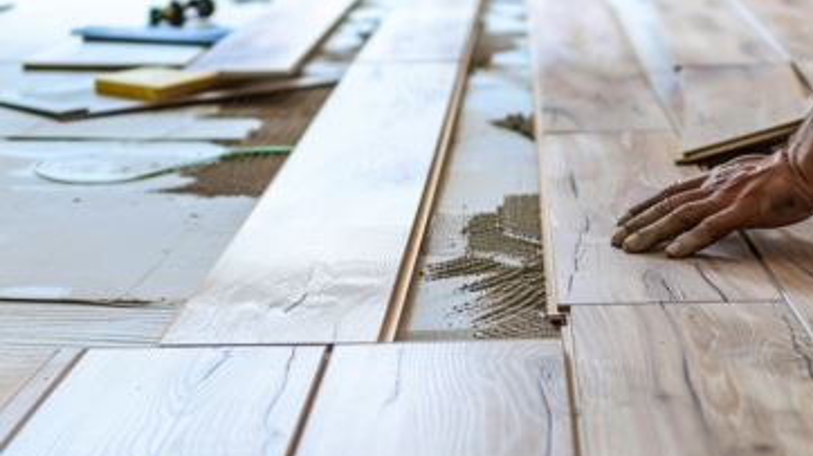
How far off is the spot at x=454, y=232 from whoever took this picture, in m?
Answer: 1.585 meters
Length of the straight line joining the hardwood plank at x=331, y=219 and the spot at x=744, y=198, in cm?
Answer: 41.0 centimeters
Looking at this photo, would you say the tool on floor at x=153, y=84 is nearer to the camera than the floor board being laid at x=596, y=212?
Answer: no
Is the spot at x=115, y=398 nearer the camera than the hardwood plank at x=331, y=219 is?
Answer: yes
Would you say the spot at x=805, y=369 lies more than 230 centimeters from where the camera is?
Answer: no
